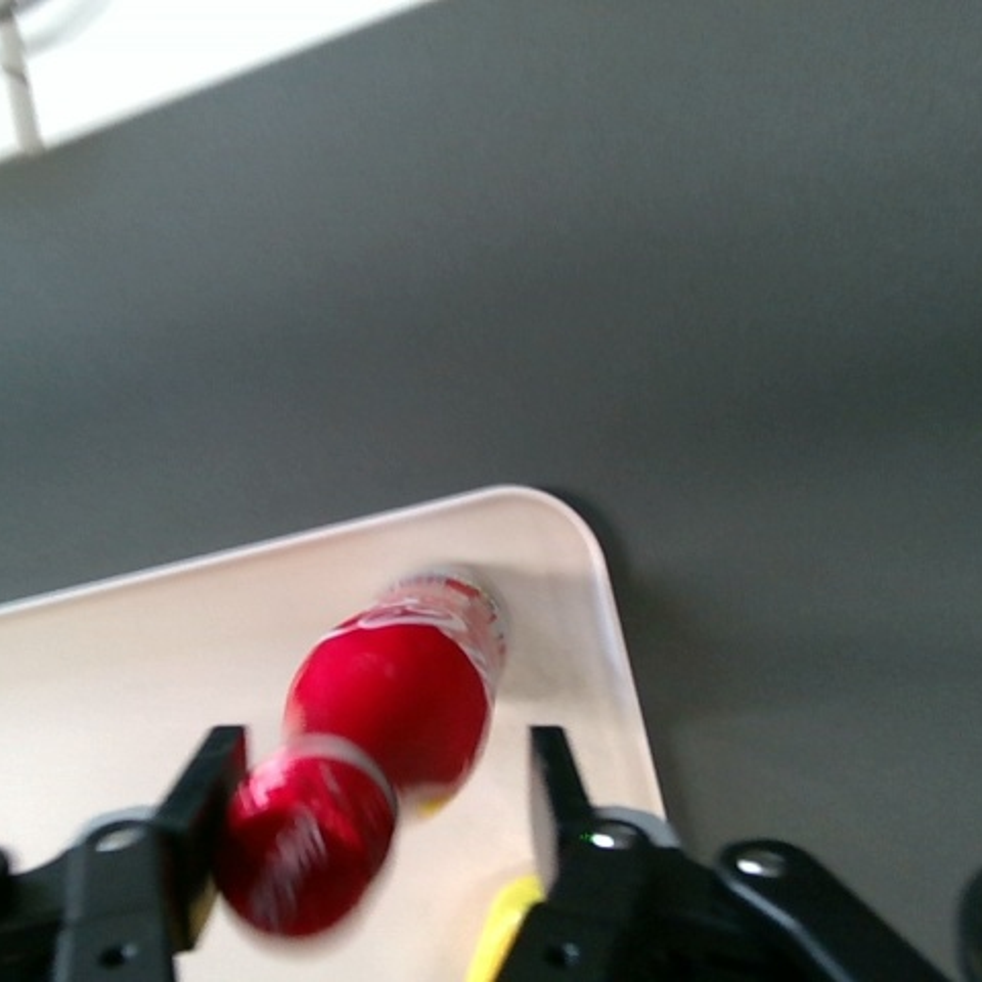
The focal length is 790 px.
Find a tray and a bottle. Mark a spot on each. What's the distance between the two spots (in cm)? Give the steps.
Tray: pixel (5, 725), depth ≈ 36.9 cm
Bottle: pixel (391, 696), depth ≈ 17.6 cm
Gap in the image plane ≈ 20.2 cm
Depth gap = 36.9 - 17.6 = 19.3 cm
Total distance = √(gap in the image plane² + depth gap²) = √(20.2² + 19.3²) = 27.9 cm
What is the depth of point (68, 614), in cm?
35.7
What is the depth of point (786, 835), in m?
0.281
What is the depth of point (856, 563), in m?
0.273
